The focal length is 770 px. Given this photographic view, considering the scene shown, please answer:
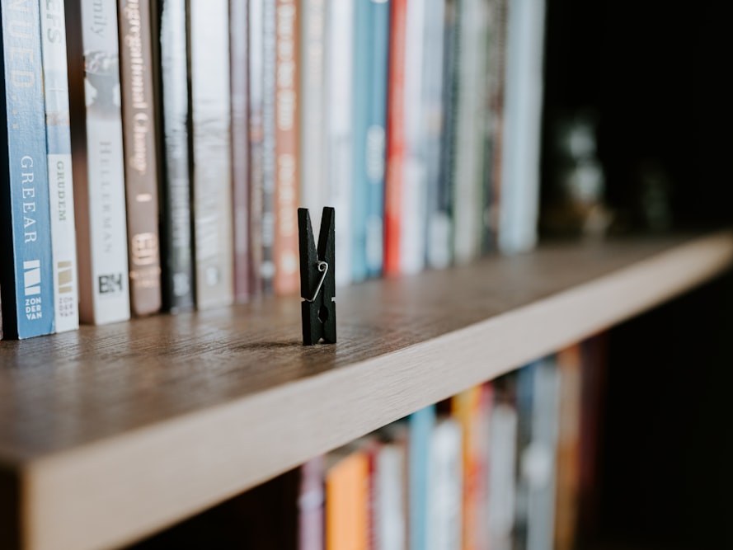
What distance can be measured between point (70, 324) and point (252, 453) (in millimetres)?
199

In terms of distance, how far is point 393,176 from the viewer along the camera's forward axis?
2.22ft

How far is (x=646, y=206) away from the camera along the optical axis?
106 cm

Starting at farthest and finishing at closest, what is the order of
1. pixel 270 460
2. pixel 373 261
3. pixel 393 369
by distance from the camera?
pixel 373 261 > pixel 393 369 > pixel 270 460

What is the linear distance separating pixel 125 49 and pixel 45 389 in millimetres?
222

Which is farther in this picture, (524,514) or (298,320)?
(524,514)

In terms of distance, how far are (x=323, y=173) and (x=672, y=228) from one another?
628 mm

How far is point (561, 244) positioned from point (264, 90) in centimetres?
52

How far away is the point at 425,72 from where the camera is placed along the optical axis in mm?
692

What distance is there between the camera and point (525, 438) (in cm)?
86

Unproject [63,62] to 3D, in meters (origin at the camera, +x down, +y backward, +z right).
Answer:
(-0.12, -0.43, -0.17)

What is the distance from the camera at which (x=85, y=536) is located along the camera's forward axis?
25cm

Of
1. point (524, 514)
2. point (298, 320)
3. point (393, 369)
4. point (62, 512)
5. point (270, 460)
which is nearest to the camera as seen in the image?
point (62, 512)

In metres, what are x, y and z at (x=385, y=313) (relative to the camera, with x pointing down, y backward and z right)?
(0.03, -0.50, 0.01)

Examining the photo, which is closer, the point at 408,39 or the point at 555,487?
the point at 408,39

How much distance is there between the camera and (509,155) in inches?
33.2

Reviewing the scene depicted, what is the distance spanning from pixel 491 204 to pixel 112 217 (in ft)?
1.50

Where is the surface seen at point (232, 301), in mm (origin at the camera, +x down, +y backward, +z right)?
(19, -540, -94)

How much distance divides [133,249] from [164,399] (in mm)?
194

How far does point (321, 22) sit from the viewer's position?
1.91 feet

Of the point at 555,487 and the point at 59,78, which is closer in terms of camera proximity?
the point at 59,78

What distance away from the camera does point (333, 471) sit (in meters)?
0.55

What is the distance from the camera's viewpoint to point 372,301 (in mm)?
553
